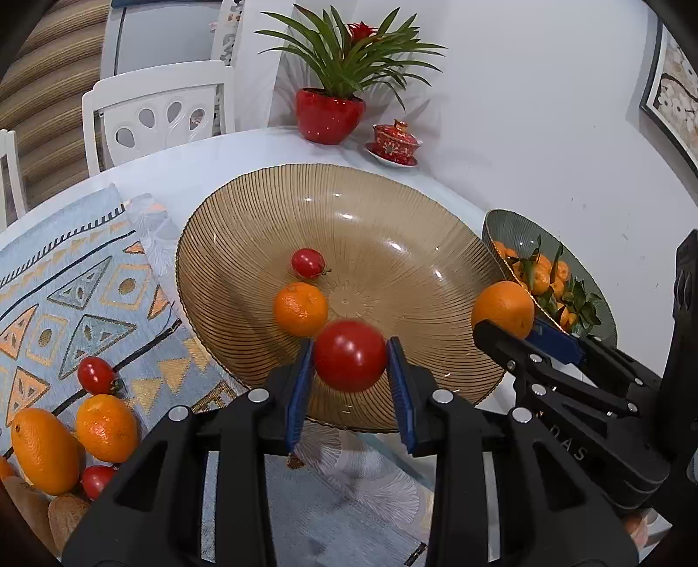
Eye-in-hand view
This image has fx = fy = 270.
Q1. Give the depth of the spot at (375, 455) relative to the camera. (in centimeters) Number only.
A1. 14.4

Q2. Give the depth of the tomato at (349, 355) relative to the camera. (in centimeters) Number only.
A2. 10.3

Q3. Give the depth of the brown bowl at (244, 244) relative to the camera. (in centimeters) Number only.
A3. 22.4

Q4. Give the depth of the spot at (503, 341) relative to the camera. (in centimeters) Number only.
A4. 12.4

Q5. Give the depth of the spot at (429, 203) relative to the camera. (in centimeters) Number only.
A5. 28.4

Q6. Give the depth of the spot at (490, 397) relative to the camera. (in centimeters) Number only.
A6. 21.0

Q7. Of the spot at (360, 503) and the spot at (198, 71), which is a longer way from the camera?
A7. spot at (198, 71)

Q8. Distance of the spot at (121, 324) from camera < 10 centimeters? Answer yes or no.
A8. No

